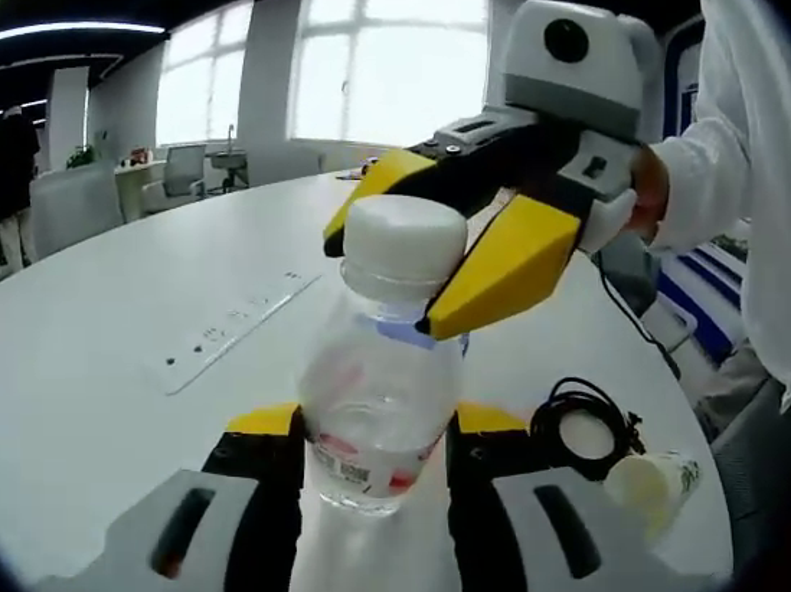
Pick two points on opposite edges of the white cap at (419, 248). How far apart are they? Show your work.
Actual span ≈ 3.0 cm
Edges: (345, 246), (463, 250)
Apparent span = √((463 − 345)² + (250 − 246)²) = 118 px
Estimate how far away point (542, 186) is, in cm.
8.5
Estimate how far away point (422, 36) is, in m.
1.913
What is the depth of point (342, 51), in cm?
214.9
